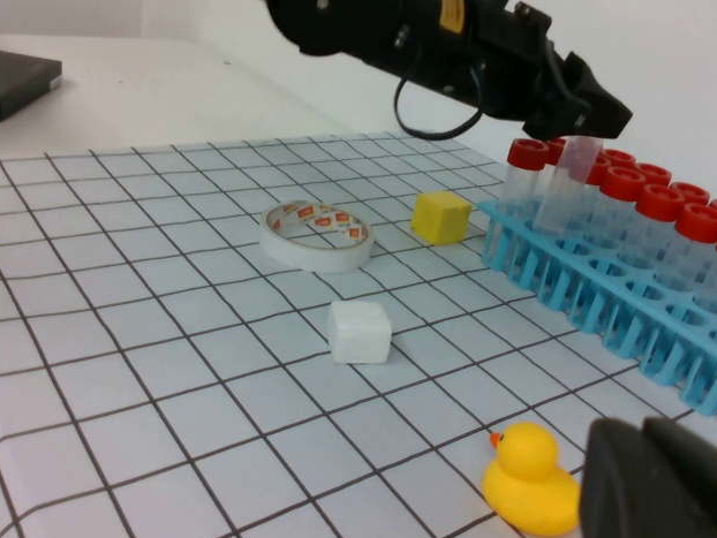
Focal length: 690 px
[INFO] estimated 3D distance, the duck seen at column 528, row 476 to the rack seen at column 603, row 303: 202mm
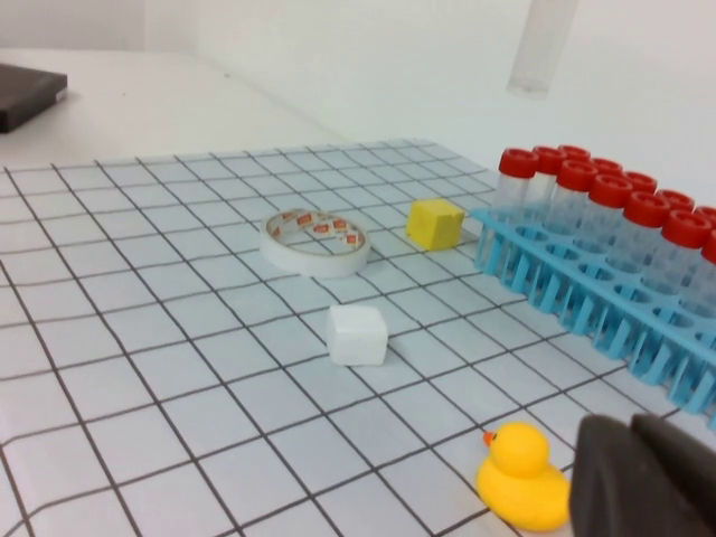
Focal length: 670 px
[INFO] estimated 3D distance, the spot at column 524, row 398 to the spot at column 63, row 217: 386mm
